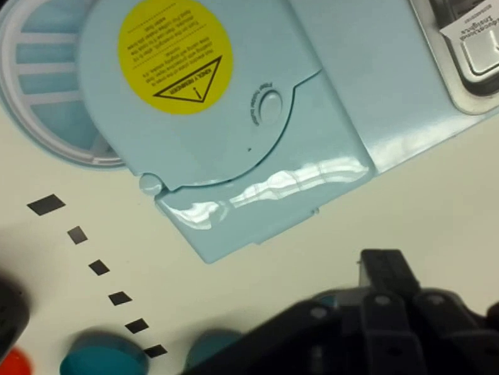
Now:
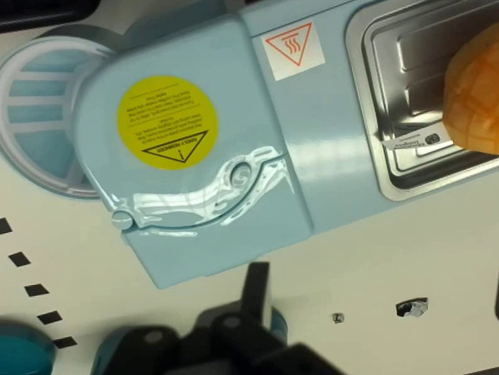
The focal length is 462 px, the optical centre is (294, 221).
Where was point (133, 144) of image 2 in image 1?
[142, 89]
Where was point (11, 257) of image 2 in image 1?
[90, 266]
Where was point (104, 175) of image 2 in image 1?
[121, 133]
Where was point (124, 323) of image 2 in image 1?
[210, 326]
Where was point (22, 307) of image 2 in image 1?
[110, 317]
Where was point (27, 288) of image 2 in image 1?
[111, 297]
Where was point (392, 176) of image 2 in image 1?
[467, 82]
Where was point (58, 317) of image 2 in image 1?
[145, 325]
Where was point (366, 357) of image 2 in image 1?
hidden
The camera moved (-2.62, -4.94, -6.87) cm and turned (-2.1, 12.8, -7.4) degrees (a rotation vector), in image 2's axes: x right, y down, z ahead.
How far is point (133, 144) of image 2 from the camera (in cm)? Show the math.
Same point in image 1: (142, 89)
Lens distortion: small
Without the rotation = (142, 89) rotated by (2.1, -12.8, 7.4) degrees = (36, 28)
Shift in y = 28 - 144 = -116 px
Pixels from centre = 28 - 221 = -193 px
Depth = (focal length * move down - pixels from centre * move ahead) / shift = (462 * (-4.94) - (-193) * (-6.87)) / (-116) = (-2282.28 - 1325.91) / (-116) = -3608.19 / (-116) = 31.1 cm
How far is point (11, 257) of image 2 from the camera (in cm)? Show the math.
Same point in image 1: (90, 266)
Lens distortion: small
Without the rotation = (90, 266) rotated by (2.1, -12.8, 7.4) degrees = (-52, 216)
Shift in x = -52 - 11 = -63 px
Pixels from centre = -52 - 294 = -346 px
Depth = (focal length * move right - pixels from centre * move ahead) / shift = (462 * (-2.62) - (-346) * (-6.87)) / (-63) = (-1210.44 - 2377.02) / (-63) = -3587.46 / (-63) = 56.9 cm
